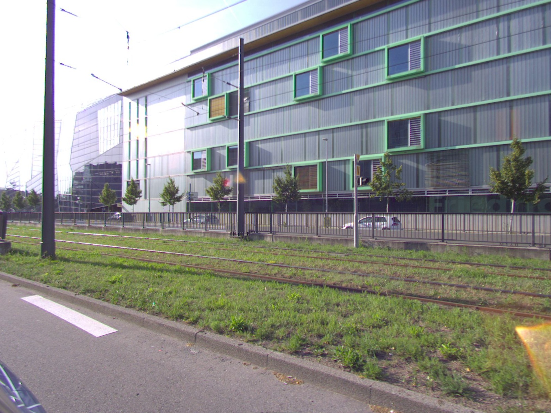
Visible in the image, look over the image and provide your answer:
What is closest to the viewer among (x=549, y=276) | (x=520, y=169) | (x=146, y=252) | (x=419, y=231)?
(x=549, y=276)

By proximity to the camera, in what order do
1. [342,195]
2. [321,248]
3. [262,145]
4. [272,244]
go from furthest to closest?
[262,145] → [342,195] → [272,244] → [321,248]

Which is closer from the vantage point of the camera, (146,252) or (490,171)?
(146,252)

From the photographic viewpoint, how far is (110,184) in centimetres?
6820

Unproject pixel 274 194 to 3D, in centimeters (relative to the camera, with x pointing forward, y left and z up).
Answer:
(3637, 8, 121)

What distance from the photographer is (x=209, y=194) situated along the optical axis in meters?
42.2

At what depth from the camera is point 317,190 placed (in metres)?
38.9

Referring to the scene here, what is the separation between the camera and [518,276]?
6910mm

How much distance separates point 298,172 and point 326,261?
31344mm

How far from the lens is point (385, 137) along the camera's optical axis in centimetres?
3433

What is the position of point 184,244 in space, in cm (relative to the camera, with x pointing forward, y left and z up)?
(1553, 409, -165)

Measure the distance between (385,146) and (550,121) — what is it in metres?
13.1

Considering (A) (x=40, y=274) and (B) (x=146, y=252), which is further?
(B) (x=146, y=252)

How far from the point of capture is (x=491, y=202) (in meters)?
29.4

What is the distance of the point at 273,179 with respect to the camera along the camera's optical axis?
35.6 m

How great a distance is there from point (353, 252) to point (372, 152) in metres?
26.2

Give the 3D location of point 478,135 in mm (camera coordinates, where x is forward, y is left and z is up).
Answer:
(30088, -17902, 6122)

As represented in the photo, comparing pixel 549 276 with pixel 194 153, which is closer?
pixel 549 276

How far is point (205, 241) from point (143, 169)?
4897cm

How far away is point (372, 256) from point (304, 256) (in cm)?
223

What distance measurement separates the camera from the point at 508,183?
2449 centimetres

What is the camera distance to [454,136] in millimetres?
31275

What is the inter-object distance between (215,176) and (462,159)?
32089 millimetres
